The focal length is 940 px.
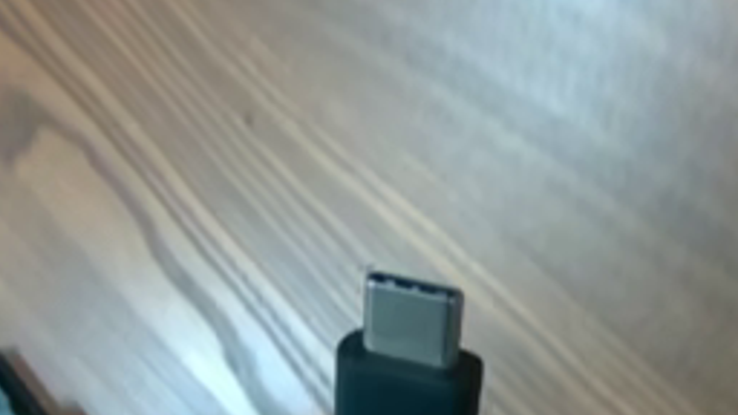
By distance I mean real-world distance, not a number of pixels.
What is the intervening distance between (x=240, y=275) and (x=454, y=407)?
38.0 centimetres

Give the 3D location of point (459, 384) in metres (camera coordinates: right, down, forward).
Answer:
(0.008, 0.016, 0.084)

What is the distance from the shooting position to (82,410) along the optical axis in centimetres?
50.1

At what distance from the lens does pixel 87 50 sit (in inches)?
21.20

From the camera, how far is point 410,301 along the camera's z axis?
0.276ft

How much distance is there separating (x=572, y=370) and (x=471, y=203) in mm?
83

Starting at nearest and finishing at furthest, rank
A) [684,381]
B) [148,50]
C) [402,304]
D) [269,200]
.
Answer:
[402,304] < [684,381] < [269,200] < [148,50]

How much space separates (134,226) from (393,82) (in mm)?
167

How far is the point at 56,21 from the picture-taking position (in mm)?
557

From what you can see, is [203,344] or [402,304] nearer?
[402,304]

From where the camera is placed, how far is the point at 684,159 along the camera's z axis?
13.97 inches

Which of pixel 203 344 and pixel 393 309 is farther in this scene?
pixel 203 344

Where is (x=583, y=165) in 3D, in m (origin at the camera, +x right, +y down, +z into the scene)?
(0.086, -0.016, 0.375)

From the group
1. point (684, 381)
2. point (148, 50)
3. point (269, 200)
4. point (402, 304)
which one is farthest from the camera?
point (148, 50)

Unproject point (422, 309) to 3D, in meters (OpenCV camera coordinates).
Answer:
(0.005, 0.009, 0.084)

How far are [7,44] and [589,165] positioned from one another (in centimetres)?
37.7

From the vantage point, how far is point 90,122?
1.734 feet

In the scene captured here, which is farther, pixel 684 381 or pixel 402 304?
pixel 684 381

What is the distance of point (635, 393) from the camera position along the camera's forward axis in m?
0.35

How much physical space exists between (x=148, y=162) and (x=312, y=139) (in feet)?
0.35

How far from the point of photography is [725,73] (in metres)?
0.35

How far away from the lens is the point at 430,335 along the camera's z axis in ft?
0.28

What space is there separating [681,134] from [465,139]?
0.300 ft
